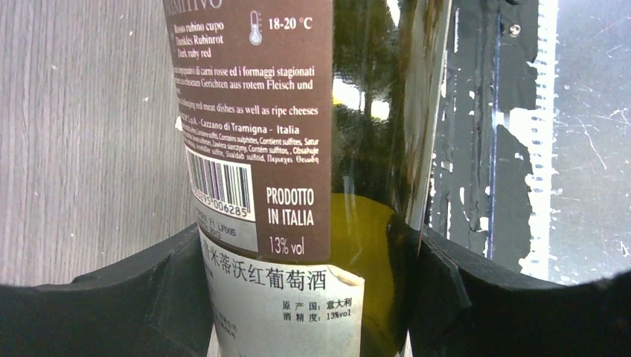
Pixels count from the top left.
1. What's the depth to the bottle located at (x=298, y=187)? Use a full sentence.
The z-distance from the camera to the bottle located at (x=298, y=187) is 6.9 cm.
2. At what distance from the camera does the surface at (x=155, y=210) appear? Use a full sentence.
The range from the camera to the surface at (x=155, y=210) is 21.5 cm.
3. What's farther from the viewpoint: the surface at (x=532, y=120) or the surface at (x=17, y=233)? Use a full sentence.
Measured from the camera, the farther of the surface at (x=532, y=120) and the surface at (x=17, y=233) is the surface at (x=532, y=120).
